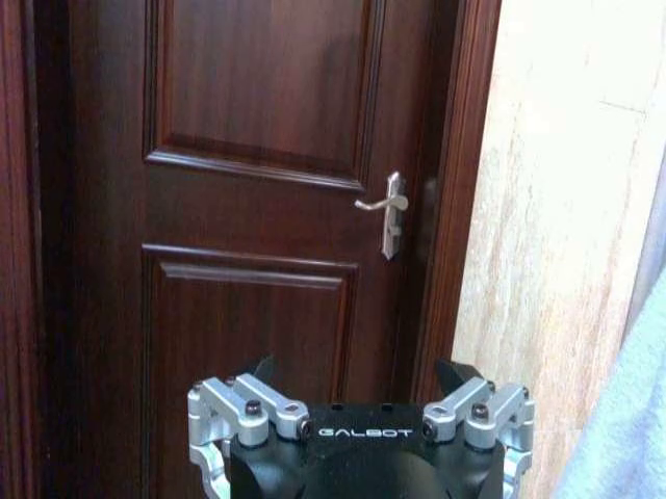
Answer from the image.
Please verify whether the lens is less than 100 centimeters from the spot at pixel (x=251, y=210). yes
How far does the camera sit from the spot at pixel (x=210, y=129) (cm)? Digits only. 67.6
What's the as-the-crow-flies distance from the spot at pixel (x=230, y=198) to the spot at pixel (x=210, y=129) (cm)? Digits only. 10.8
